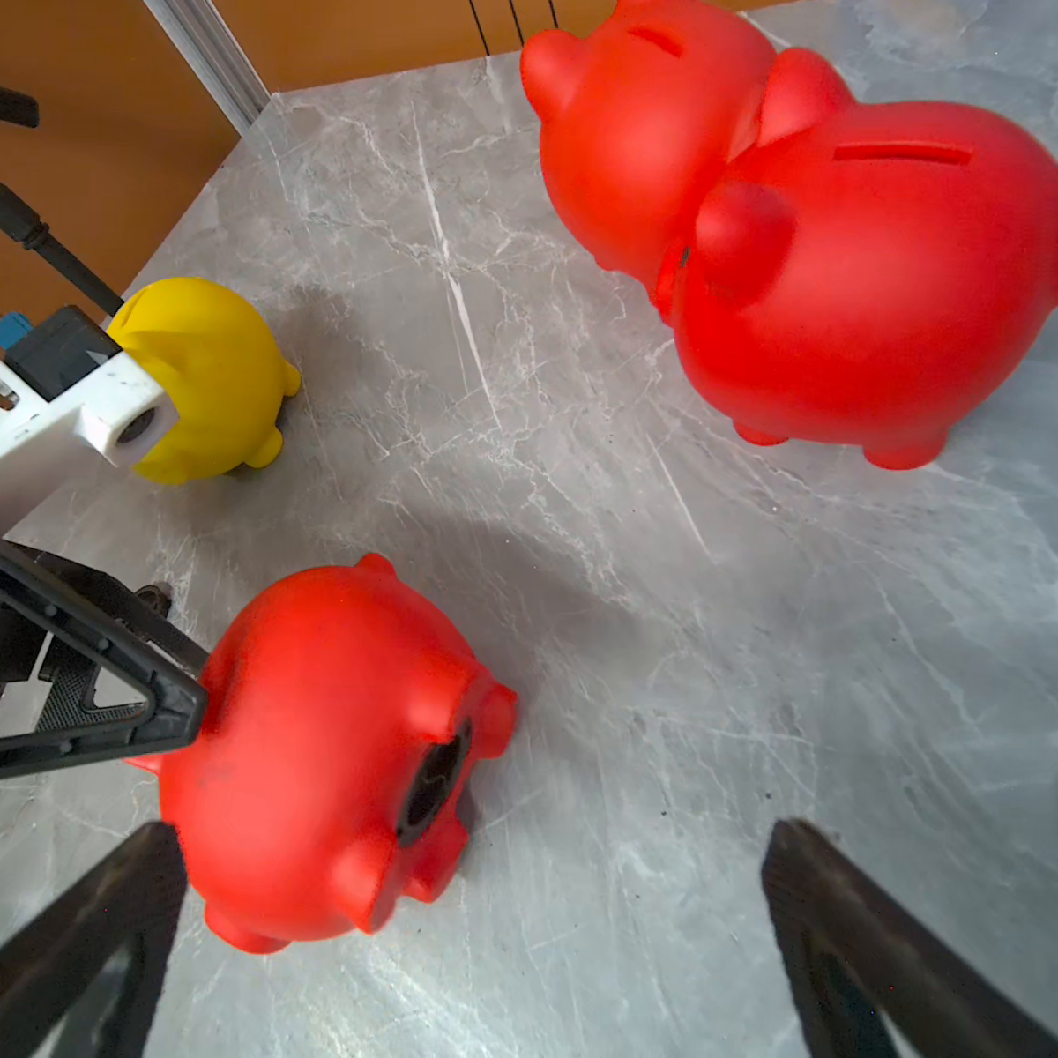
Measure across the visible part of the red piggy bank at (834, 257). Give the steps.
True size ≈ 10.3 cm
Endpoints: (710, 191), (1022, 357)
Apparent size = √((1022 - 710)² + (357 - 191)²) = 353 px
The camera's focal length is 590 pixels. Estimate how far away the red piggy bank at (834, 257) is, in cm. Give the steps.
Distance from the camera = focal length · true size / apparent size = 590 · 10.3 / 353 = 17.2 cm
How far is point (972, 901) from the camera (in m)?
0.169
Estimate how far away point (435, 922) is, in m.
0.225
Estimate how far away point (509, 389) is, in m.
0.329
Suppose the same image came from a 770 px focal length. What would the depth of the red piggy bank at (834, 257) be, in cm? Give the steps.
Distance from the camera = focal length · true size / apparent size = 770 · 10.3 / 353 = 22.5 cm
